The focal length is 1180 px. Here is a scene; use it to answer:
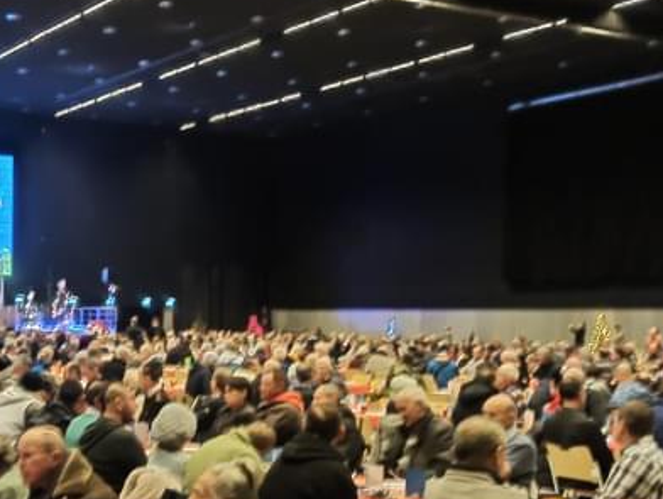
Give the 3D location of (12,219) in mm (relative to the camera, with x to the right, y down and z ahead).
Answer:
(-7383, -729, 26720)

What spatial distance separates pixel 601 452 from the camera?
24.0 feet

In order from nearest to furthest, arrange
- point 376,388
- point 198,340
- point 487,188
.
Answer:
point 376,388 → point 198,340 → point 487,188

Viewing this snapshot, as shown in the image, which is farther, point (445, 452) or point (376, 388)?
point (376, 388)

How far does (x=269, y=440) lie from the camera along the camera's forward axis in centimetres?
552

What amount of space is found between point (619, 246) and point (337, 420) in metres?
17.7

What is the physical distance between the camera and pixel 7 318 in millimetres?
25632

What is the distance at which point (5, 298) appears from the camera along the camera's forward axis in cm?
2633

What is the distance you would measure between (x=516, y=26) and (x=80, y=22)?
6675mm

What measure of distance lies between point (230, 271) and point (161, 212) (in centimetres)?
245

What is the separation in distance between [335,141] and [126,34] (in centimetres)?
1049

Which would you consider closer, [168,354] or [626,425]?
[626,425]

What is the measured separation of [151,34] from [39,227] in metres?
9.23

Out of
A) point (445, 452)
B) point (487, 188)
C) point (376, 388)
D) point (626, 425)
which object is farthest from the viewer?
point (487, 188)

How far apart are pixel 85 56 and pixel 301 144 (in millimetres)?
10080

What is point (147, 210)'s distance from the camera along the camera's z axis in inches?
1142

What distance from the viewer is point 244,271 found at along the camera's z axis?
3051 cm

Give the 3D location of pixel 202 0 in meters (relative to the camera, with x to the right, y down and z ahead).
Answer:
(-1.87, -3.54, 16.99)

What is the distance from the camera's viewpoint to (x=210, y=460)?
4.96m

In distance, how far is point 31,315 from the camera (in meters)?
25.4

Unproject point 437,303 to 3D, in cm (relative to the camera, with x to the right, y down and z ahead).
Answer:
(224, 119, 2592)

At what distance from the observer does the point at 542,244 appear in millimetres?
23534

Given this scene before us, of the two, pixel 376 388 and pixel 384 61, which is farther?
pixel 384 61
